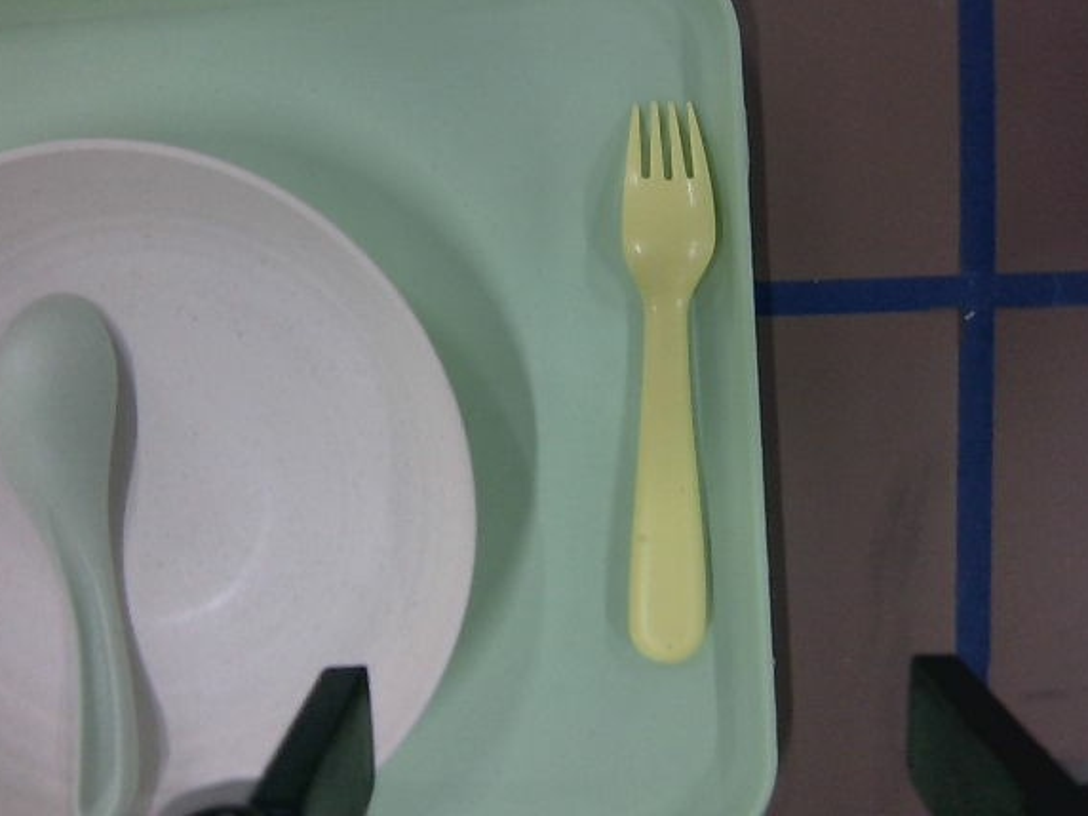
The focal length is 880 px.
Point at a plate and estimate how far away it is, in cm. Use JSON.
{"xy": [295, 503], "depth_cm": 25.5}
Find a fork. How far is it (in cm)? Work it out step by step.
Location: (668, 208)
Edge pixels: (668, 107), (668, 662)
Apparent size = 662 − 107 = 555 px
True size ≈ 15.5 cm
Depth = focal length × true size ÷ apparent size = 880 × 15.5 ÷ 555 = 24.6 cm
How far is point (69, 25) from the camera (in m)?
0.256
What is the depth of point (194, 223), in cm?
24.7
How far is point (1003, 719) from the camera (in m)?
0.122
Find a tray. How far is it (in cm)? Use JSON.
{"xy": [436, 92], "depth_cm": 25.2}
